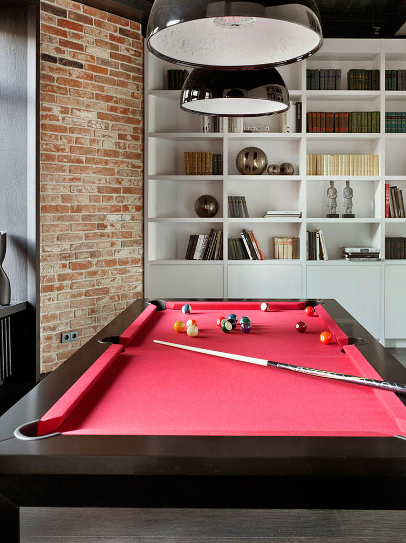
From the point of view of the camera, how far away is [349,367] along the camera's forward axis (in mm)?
1768

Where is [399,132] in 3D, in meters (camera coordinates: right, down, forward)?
(1.85, -1.30, 4.71)

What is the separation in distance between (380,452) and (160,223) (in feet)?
12.8

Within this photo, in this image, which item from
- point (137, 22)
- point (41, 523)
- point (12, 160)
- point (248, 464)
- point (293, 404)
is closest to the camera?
point (248, 464)

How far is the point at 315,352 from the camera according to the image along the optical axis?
199 centimetres

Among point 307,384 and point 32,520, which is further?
point 32,520

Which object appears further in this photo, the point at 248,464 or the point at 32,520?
the point at 32,520

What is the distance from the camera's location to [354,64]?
4.90 meters

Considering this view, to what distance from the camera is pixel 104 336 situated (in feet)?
7.06

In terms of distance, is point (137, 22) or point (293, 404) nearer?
point (293, 404)

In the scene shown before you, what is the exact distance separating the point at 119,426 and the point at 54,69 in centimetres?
336

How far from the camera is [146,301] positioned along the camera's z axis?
3067 millimetres

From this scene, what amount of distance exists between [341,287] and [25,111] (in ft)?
10.0

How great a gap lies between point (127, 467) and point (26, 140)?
3064 mm

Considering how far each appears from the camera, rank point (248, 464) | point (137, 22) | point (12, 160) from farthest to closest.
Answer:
point (137, 22) → point (12, 160) → point (248, 464)

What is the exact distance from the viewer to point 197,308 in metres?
2.96

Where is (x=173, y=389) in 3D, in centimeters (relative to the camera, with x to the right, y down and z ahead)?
(-9, 35, 157)

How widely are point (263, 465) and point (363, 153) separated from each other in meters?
4.42

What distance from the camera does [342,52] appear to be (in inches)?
182

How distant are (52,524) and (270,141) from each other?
154 inches

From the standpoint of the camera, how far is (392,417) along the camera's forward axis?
51.9 inches

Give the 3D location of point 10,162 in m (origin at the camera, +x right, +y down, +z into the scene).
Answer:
(-1.37, -0.77, 3.65)

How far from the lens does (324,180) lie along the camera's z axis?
4.80 metres
